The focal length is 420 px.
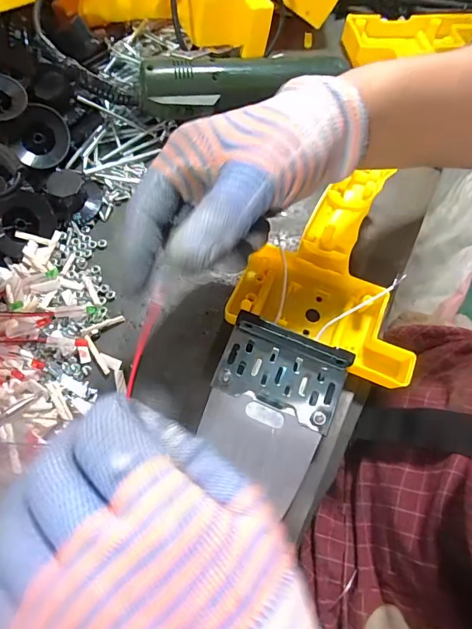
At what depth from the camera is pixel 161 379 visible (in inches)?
11.19

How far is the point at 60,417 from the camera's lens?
10.26 inches

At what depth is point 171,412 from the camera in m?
0.276

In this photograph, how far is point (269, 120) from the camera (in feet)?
0.640

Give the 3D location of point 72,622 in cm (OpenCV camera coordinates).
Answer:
(-4.8, 9.0, 11.7)

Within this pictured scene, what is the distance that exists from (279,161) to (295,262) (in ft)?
0.415

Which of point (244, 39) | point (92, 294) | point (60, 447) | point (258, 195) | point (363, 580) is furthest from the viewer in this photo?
point (244, 39)

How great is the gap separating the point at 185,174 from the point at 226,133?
0.026m

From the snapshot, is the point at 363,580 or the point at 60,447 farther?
the point at 363,580

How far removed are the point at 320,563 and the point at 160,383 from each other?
20.0cm

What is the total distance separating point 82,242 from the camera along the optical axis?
319mm

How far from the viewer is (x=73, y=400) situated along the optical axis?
0.265 metres

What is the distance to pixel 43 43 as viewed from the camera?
0.310 m

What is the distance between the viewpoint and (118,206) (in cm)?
33.9

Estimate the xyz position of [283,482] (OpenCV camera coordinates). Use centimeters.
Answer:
(2.6, 10.0, 25.0)

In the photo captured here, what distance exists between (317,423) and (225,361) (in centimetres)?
6.7

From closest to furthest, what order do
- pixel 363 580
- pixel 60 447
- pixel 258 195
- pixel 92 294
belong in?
pixel 60 447 → pixel 258 195 → pixel 92 294 → pixel 363 580

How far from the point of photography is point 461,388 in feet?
1.139

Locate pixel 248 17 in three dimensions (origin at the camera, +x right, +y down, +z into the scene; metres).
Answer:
(0.008, -0.258, 0.374)

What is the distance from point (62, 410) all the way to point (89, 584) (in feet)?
0.527

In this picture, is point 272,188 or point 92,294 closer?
point 272,188

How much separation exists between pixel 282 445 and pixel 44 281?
199mm

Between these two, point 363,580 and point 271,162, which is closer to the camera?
point 271,162
